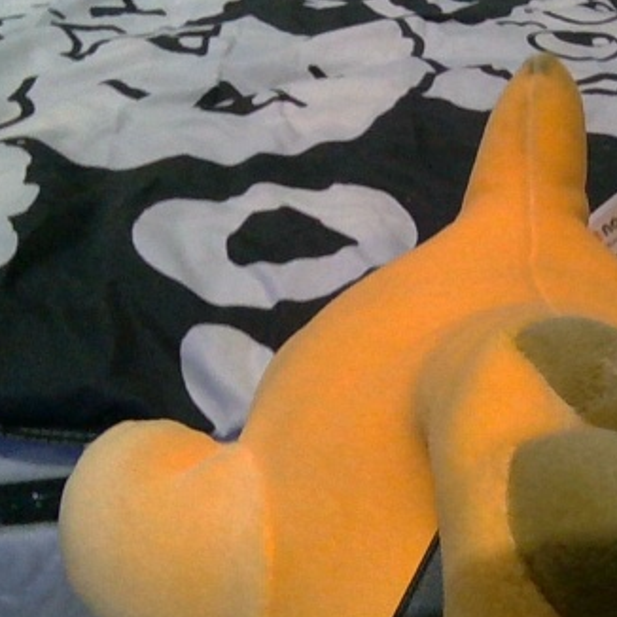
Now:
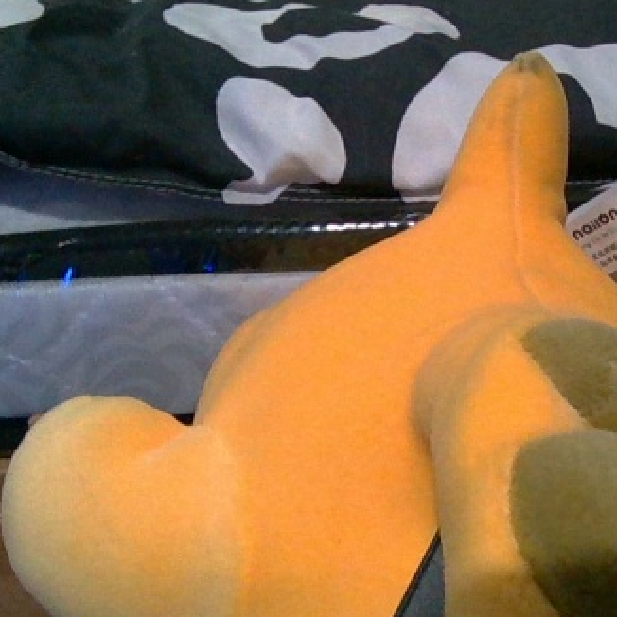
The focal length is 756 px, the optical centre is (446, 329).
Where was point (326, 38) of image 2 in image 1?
[286, 267]
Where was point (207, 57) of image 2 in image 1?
[172, 299]
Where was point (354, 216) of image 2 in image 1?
hidden
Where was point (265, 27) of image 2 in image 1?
[230, 239]
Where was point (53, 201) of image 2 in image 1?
[28, 453]
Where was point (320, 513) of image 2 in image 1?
moved
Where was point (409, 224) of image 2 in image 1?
hidden
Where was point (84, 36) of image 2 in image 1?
[56, 268]
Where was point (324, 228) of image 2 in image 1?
hidden
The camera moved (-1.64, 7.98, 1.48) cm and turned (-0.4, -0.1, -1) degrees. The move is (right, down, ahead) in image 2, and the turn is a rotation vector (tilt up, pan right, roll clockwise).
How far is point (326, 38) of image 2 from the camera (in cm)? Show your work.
Same point in image 1: (286, 267)
Lens distortion: small
Corrected for the turn = (286, 267) rotated by (0.4, 0.1, 1) degrees = (288, 259)
Disparity in y = 259 − 38 = 221 px
Pixels from centre = 259 − 329 = -70 px
Depth = (focal length × move down − pixels from centre × move ahead) / disparity = (756 × 7.98 − (-70) × 1.48) / 221 = (6032.88 − (-103.6)) / 221 = 6136.48 / 221 = 27.8 cm
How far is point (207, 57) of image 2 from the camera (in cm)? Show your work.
Same point in image 1: (172, 299)
Lens distortion: small
Corrected for the turn = (172, 299) rotated by (0.4, 0.1, 1) degrees = (174, 289)
Disparity in y = 289 − 57 = 232 px
Pixels from centre = 289 − 329 = -40 px
Depth = (focal length × move down − pixels from centre × move ahead) / disparity = (756 × 7.98 − (-40) × 1.48) / 232 = (6032.88 − (-59.2)) / 232 = 6092.08 / 232 = 26.3 cm
